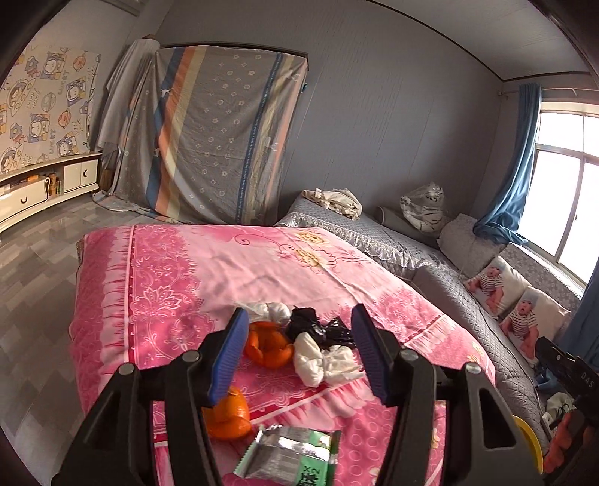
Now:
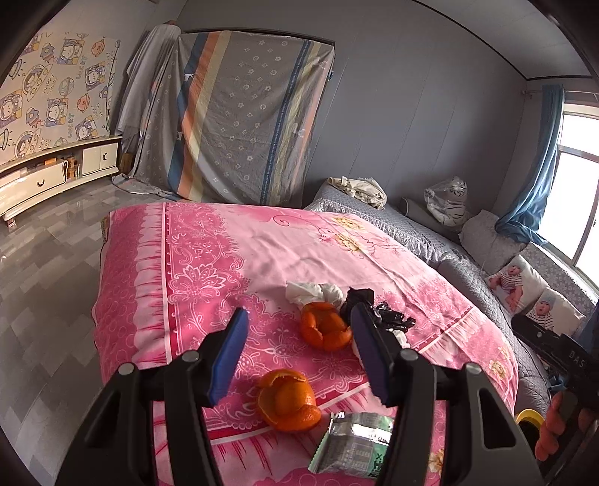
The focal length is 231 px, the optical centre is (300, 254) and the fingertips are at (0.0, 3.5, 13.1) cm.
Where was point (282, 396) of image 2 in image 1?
[216, 408]
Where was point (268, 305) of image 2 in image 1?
[217, 324]
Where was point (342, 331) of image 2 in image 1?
[281, 349]
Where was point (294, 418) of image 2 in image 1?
[225, 427]
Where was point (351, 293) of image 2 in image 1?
[295, 312]
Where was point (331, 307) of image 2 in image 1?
[274, 325]
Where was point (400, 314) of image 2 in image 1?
[347, 331]
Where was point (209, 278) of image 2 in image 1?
[166, 299]
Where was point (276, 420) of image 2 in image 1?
[211, 428]
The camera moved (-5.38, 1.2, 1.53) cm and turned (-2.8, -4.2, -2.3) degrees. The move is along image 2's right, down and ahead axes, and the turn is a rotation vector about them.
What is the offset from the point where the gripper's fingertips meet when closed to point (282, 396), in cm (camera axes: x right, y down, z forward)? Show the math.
Same point in image 1: (216, 408)
Lens distortion: too large to triangulate
Depth ≈ 16.0 cm
Right of the camera ≈ -1.4 cm
Down from the camera ≈ 11.5 cm
From the fingertips = (right, down, depth) - fingertips = (-1.4, 11.5, 16.0) - (0.0, 3.5, 13.1) = (-1.4, 8.0, 2.9) cm
Between the fingers? no
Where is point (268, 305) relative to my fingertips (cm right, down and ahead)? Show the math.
Same point in image 1: (217, 324)
Lens distortion: too large to triangulate
Depth ≈ 29.0 cm
Right of the camera ≈ -4.0 cm
Down from the camera ≈ 6.7 cm
From the fingertips = (right, down, depth) - fingertips = (-4.0, 6.7, 29.0) - (0.0, 3.5, 13.1) = (-4.0, 3.2, 15.9) cm
Between the fingers? no
